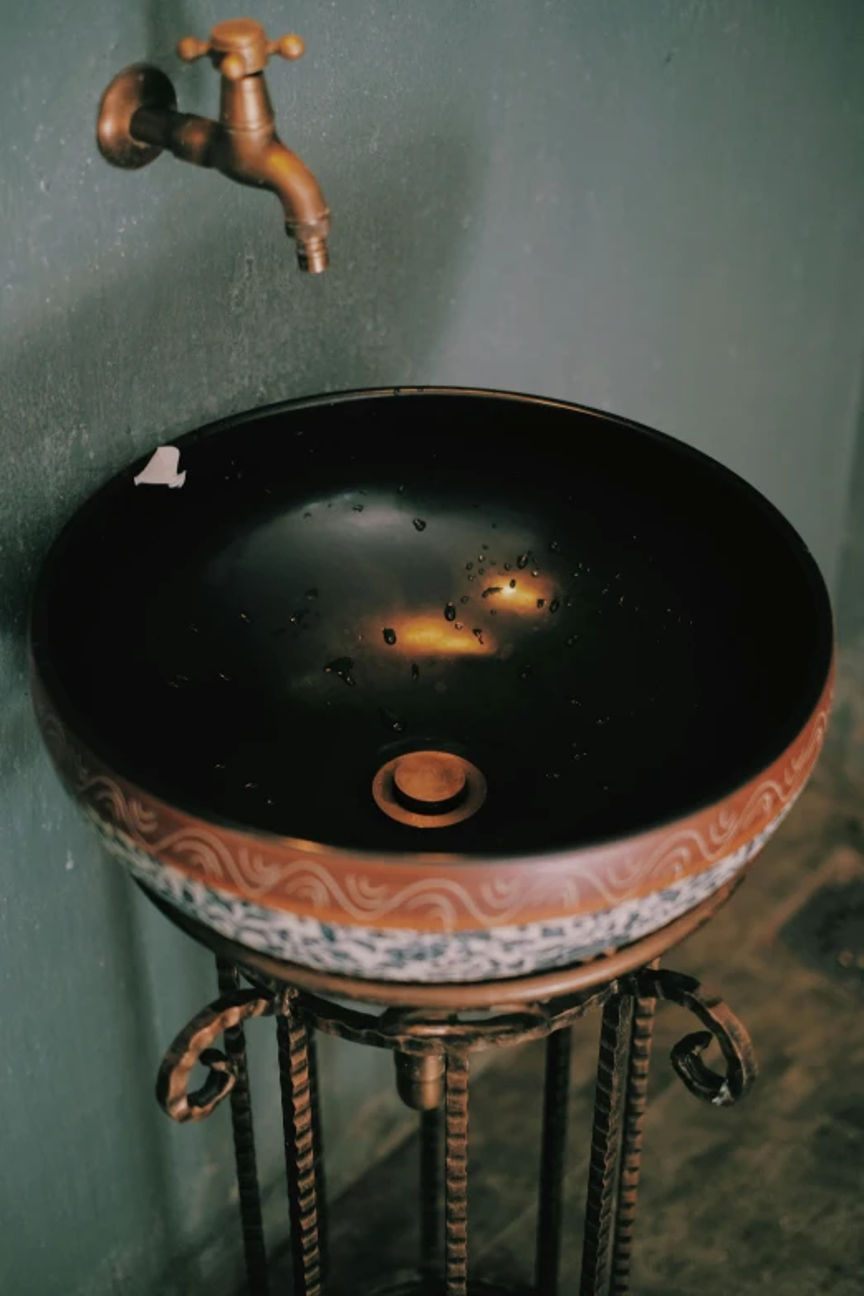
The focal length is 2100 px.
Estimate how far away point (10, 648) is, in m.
1.173
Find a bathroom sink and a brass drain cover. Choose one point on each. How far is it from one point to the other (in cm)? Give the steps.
Bathroom sink: at (429, 681), depth ≈ 118.7 cm
Brass drain cover: at (429, 788), depth ≈ 111.2 cm
Offset across the image ≈ 5.6 cm
Depth offset = 118.7 - 111.2 = 7.5 cm
Distance = sqrt(offset across the image^2 + depth offset^2) = sqrt(5.6^2 + 7.5^2) = 9.4 cm
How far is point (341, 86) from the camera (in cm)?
120.3
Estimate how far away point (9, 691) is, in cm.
118.3
